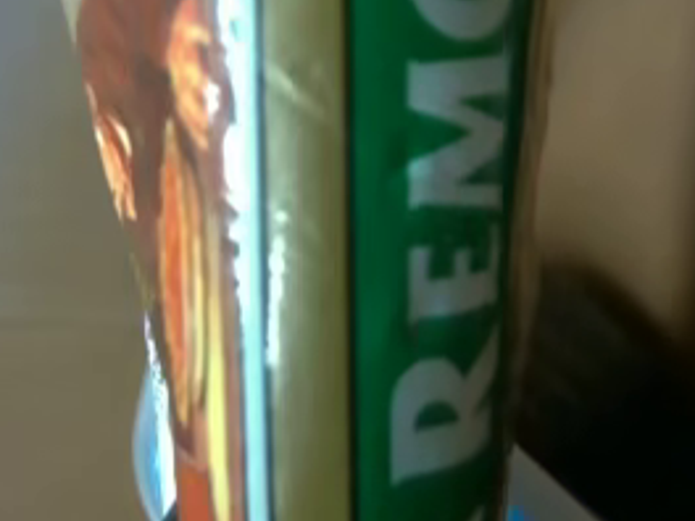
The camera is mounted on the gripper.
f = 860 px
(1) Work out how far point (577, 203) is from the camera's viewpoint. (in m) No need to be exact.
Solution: 0.20
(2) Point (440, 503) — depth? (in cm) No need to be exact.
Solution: 6
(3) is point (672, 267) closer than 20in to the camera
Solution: Yes
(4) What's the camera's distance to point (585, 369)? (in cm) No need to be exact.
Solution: 20
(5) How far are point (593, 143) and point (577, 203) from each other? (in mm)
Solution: 15
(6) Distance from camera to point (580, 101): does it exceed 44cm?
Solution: No
